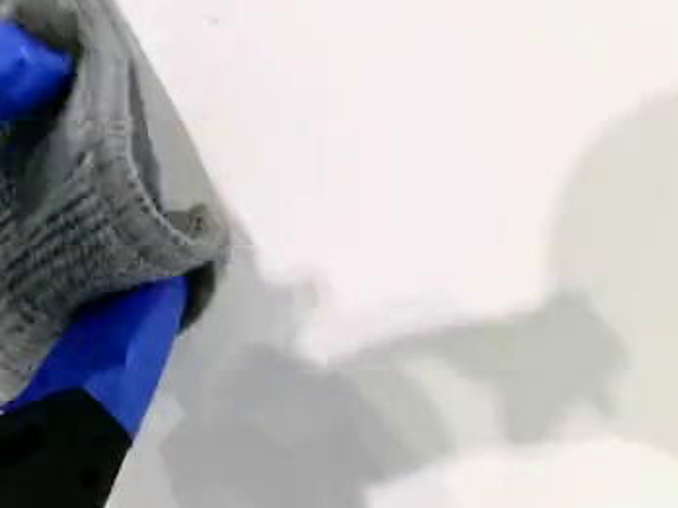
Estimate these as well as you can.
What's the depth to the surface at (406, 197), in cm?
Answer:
~13.9 cm
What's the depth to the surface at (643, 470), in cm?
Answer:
~14.4 cm
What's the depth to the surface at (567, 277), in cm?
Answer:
~13.6 cm
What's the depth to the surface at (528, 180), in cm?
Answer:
~13.2 cm
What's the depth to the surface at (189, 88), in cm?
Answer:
~14.4 cm
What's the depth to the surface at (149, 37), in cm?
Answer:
~14.2 cm
